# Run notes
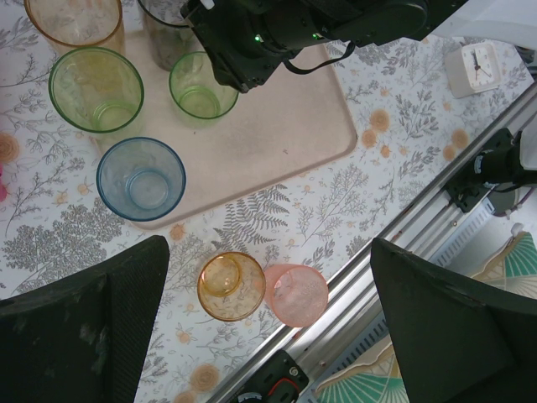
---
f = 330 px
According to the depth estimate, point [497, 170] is 0.58 meters from the camera.
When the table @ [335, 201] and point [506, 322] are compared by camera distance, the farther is the table @ [335, 201].
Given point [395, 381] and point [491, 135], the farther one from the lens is point [491, 135].
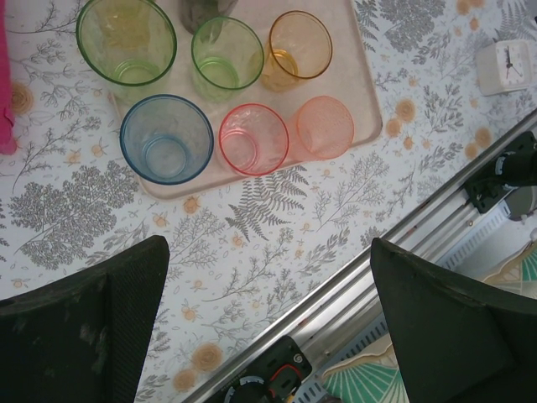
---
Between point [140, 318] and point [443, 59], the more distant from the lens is point [443, 59].
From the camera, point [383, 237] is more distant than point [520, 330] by 0.48 meters.
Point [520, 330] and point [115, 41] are 0.40 meters apart.
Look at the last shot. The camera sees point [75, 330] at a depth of 0.08 meters.
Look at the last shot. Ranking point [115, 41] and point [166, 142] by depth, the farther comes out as point [166, 142].
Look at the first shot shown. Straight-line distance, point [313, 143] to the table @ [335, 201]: 0.10 meters.
